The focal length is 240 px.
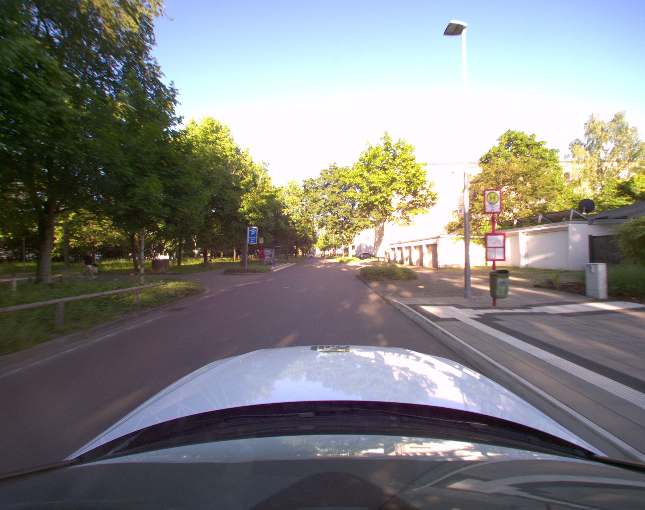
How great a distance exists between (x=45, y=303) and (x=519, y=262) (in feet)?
70.6

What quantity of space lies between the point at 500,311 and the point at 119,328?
930 centimetres

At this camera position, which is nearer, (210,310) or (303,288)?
(210,310)

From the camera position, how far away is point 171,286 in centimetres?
891

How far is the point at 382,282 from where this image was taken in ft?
40.6

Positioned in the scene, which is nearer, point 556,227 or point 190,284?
point 190,284

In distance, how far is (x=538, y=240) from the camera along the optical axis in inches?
559

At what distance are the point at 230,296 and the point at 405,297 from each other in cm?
687

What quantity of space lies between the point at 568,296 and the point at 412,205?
9.49m

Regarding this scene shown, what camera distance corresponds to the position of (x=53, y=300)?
19.3 ft

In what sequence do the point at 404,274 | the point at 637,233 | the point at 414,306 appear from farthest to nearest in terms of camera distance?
the point at 404,274, the point at 637,233, the point at 414,306

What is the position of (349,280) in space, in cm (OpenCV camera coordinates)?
(134, 159, 1444)

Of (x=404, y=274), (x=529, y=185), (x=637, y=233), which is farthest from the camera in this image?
(x=529, y=185)

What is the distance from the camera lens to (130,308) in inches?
273

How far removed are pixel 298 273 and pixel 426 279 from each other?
10780mm

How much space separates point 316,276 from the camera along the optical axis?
17368 millimetres

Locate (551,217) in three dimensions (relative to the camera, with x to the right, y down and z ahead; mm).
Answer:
(13047, -2055, 14045)

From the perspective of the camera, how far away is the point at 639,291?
20.4 feet

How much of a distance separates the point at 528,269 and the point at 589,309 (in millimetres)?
10151

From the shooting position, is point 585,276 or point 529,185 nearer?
point 585,276

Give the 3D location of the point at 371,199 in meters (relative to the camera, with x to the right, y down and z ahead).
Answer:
(2.42, -2.90, 13.01)

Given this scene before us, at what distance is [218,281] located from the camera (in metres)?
15.0

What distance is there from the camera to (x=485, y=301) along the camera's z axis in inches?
287
